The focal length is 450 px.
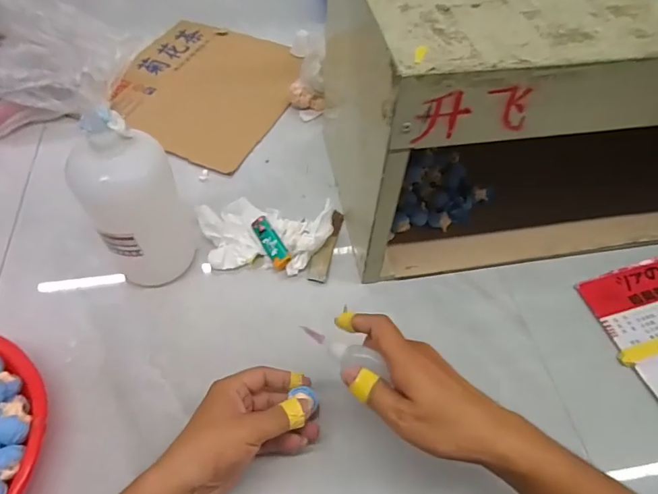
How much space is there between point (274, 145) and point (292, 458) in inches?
17.34

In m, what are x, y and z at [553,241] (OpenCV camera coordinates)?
(0.290, -0.007, 0.588)

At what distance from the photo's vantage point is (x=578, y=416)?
0.534m

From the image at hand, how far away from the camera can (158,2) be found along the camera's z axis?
0.921m

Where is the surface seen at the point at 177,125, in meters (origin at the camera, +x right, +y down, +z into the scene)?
(-0.240, -0.192, 0.720)

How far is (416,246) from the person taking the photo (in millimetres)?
574

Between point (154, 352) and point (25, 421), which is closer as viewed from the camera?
point (25, 421)

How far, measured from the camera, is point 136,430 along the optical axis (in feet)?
1.419

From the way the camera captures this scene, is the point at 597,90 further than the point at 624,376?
No

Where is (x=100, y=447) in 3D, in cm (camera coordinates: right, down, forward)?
(-21.3, 18.6, 42.1)

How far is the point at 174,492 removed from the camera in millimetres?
339

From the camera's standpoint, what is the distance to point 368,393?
37.0cm

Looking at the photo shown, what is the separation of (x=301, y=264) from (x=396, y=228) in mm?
127

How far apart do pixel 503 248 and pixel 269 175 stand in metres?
0.334

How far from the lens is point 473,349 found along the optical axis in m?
0.490

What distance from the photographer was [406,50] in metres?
0.346

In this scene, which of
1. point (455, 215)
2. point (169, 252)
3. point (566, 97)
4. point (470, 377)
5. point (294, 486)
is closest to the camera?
point (566, 97)

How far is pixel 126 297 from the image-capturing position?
52.4 centimetres

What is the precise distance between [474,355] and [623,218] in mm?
306

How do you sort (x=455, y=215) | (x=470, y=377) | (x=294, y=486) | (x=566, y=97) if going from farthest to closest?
(x=455, y=215), (x=470, y=377), (x=294, y=486), (x=566, y=97)

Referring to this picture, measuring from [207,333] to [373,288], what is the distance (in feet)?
0.641

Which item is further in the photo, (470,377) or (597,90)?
(470,377)

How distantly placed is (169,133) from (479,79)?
51.6 centimetres
